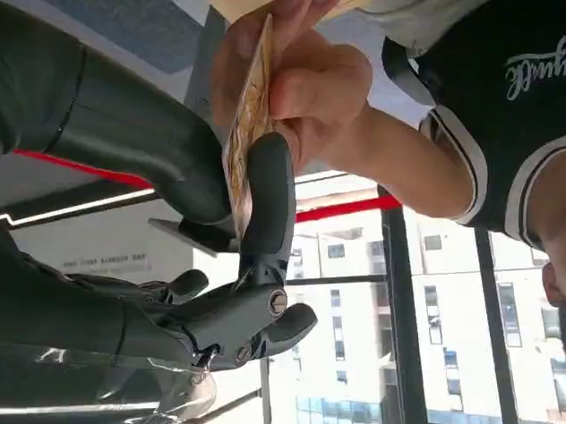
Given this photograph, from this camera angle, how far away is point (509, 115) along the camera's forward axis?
26.45 inches

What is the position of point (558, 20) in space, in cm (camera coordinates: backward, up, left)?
(-65.4, 30.6, -43.6)

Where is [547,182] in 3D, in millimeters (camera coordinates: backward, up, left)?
(-636, 45, -410)

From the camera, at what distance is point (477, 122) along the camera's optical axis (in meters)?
0.701

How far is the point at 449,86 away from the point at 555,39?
16.2 centimetres

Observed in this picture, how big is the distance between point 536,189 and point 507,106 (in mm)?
144

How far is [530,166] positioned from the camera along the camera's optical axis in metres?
0.655

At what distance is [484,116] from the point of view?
0.696 metres

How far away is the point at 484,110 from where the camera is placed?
2.281 ft

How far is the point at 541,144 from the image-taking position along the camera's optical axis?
25.56 inches

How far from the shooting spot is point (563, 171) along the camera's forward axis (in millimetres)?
624

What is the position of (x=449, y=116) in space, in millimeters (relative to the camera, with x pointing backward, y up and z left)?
(-723, 172, -297)

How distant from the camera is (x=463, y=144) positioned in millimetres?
699

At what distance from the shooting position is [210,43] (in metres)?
1.362
